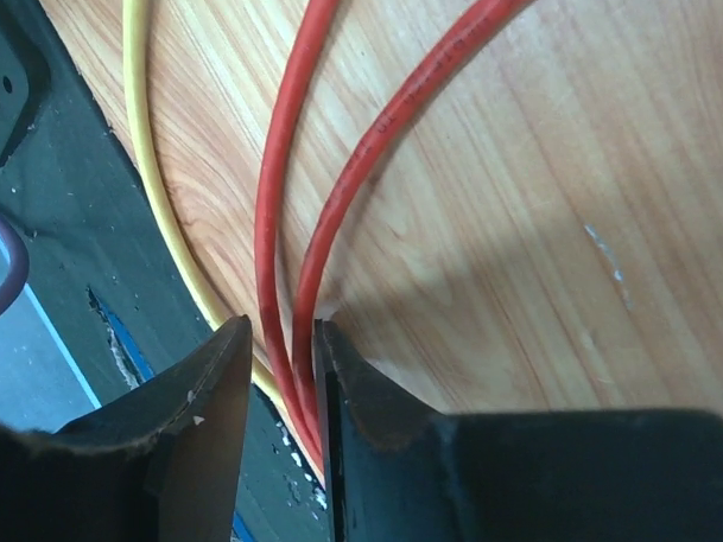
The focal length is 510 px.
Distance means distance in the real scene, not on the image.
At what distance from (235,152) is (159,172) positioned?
0.117 ft

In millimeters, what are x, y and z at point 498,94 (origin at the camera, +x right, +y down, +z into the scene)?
(26, -35, 103)

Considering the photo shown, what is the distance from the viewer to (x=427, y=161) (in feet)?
0.379

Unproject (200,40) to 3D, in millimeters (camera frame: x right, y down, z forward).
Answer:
(-44, -63, 134)

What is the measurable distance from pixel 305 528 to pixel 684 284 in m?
0.159

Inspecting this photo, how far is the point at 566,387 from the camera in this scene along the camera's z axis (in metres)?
0.120

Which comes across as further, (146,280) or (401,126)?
(146,280)

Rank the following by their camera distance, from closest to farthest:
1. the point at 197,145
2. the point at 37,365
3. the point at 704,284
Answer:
the point at 704,284, the point at 197,145, the point at 37,365

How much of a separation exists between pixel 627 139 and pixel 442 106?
1.38 inches

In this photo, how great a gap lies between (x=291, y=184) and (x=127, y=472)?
0.098 meters

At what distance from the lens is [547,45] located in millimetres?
96

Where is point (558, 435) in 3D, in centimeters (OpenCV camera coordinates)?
(1.3, 1.1, 3.4)

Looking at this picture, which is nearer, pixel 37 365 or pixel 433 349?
pixel 433 349

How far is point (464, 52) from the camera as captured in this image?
10.2cm

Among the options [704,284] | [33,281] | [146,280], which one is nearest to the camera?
[704,284]

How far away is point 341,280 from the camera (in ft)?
0.463

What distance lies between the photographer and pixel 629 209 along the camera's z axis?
0.100 m

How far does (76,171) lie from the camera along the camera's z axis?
0.187m

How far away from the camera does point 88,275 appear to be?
0.207 metres

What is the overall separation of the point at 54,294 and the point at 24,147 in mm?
71

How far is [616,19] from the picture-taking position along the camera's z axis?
90mm

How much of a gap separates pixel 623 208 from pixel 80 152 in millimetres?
178

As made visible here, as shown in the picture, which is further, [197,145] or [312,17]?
[197,145]
